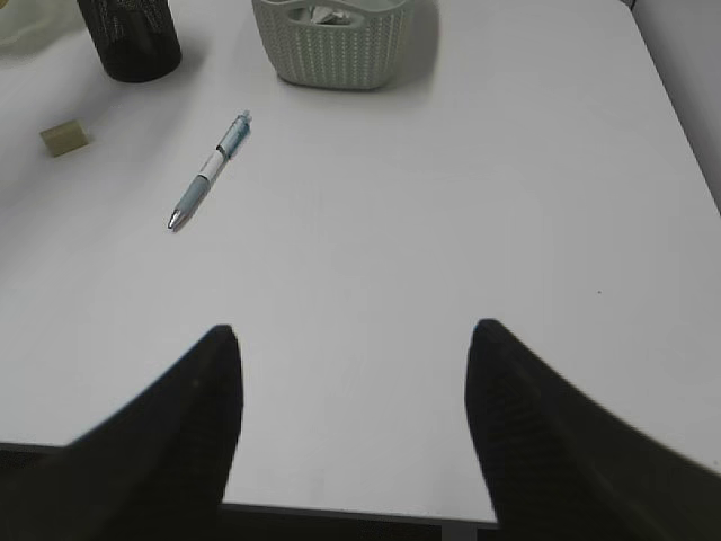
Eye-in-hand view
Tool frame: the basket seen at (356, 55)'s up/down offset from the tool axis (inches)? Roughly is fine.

up 1in

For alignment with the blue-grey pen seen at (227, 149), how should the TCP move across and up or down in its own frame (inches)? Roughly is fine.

left 4in, down 2in

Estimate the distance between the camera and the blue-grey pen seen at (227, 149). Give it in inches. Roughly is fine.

around 19in

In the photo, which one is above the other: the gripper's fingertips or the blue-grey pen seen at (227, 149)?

the blue-grey pen seen at (227, 149)

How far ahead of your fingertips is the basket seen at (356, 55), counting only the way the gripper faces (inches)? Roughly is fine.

around 17in

